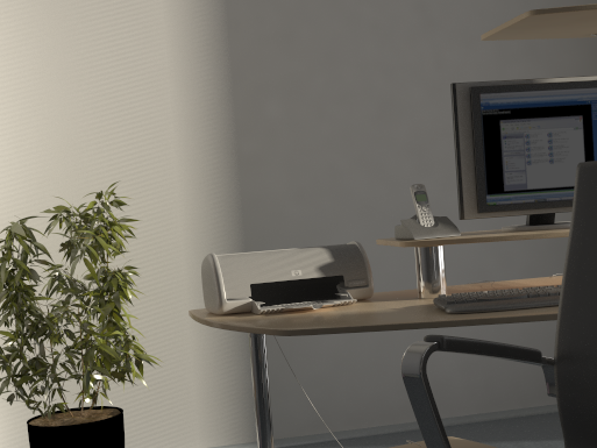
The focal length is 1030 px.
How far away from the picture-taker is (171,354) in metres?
4.28

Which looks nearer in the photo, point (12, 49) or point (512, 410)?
point (12, 49)

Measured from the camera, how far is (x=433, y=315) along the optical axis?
2.32 m

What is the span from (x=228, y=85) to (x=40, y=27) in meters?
0.76

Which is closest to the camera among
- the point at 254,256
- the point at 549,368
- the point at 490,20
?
the point at 549,368

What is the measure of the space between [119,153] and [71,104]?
26cm

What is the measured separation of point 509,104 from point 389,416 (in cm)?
199

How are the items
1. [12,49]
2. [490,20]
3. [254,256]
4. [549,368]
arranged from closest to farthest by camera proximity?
[549,368], [254,256], [12,49], [490,20]

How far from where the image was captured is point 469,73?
4.47 m

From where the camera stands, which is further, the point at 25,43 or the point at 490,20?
the point at 490,20

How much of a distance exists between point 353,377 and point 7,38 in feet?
6.37

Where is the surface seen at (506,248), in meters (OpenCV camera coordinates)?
(0.92, 0.11, 4.50)

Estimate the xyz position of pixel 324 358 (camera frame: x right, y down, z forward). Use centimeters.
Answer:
(11, 57, 438)

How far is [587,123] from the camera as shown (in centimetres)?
283

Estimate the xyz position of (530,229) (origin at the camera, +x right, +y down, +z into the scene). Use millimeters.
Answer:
(638, 15, 2803)

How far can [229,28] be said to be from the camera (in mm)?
4305

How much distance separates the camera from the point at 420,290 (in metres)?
2.73

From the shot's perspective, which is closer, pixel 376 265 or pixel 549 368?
pixel 549 368

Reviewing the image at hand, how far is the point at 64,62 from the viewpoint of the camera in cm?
420

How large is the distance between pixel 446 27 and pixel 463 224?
0.85m

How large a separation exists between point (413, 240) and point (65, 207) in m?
1.66

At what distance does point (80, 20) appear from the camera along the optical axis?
13.8 feet

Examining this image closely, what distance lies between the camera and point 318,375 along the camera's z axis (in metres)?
4.37
